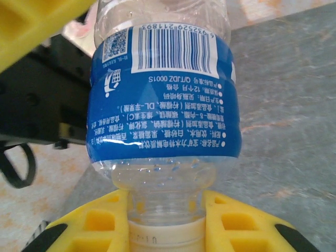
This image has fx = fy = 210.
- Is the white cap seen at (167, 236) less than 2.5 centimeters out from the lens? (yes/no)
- no
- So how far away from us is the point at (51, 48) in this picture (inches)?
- 4.8 inches
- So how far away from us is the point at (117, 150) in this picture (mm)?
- 69 millimeters
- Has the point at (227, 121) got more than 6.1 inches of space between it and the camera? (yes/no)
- no
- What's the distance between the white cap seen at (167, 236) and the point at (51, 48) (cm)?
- 12.3 centimeters
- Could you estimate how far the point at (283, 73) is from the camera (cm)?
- 33.6 centimeters
